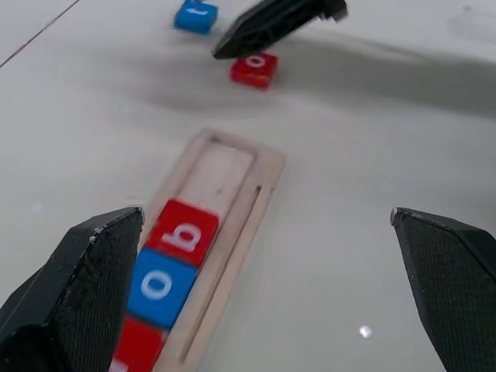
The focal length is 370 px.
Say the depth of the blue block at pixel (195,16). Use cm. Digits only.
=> 28.9
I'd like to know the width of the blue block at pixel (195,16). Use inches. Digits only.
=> 1.2
